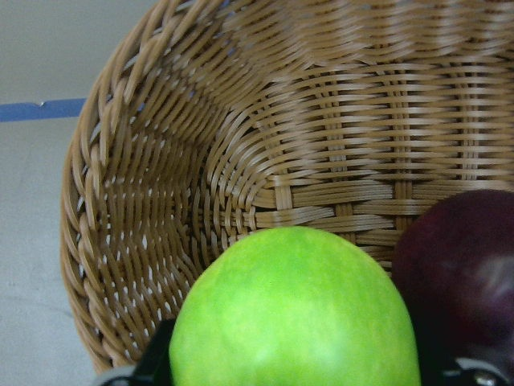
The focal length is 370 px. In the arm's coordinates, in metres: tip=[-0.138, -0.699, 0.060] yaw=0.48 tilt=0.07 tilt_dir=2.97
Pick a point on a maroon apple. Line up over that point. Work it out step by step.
Maroon apple: at (454, 256)
Spot straight below the gripper: (285, 289)
Gap right in the image ≈ 0.064 m
Gap up in the image ≈ 0.033 m
Image right, in the arm's axes = (cos(yaw), sin(yaw)) = (cos(0.48), sin(0.48)) = (0.887, 0.462)
Image up, in the arm's axes = (-sin(yaw), cos(yaw)) = (-0.462, 0.887)
Move = gap right * image right + gap up * image up = 0.064 * (0.887, 0.462) + 0.033 * (-0.462, 0.887) = (0.042, 0.059) m
Target = tip + move = (-0.138, -0.699) + (0.042, 0.059) = (-0.096, -0.640) m
Length of the move = sqrt(0.042^2 + 0.059^2) = 0.072 m
Lined up before moving (within 0.02 m)? 0.072 >= 0.02, so no
